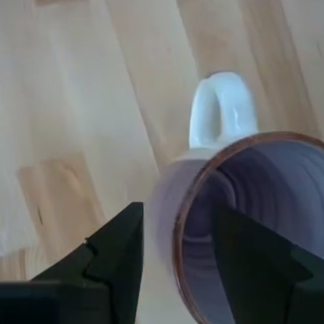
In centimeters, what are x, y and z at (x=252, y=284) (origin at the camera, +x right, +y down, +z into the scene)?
(2.1, 2.8, 7.5)

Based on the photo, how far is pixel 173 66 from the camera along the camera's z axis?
0.217 metres

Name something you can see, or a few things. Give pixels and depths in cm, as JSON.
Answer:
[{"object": "pale handle", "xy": [219, 107], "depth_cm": 15.0}]

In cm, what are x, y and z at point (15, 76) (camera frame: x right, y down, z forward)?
(-9.0, -5.2, 19.3)

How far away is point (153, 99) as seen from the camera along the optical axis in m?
0.214

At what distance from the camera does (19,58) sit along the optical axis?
194 millimetres

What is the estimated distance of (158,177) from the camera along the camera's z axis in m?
0.216

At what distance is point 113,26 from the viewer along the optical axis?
0.207 m

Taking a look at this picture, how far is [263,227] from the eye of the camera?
0.086 meters

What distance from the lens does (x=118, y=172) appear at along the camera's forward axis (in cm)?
21.0

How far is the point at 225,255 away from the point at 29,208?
0.146 m

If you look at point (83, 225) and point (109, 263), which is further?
point (83, 225)

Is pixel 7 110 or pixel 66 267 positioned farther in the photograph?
pixel 7 110

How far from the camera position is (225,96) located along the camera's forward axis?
0.144 m

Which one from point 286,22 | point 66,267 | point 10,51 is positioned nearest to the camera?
point 66,267

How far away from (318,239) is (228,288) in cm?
8.4

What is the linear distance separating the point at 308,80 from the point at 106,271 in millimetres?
231

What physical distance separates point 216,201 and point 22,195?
122mm
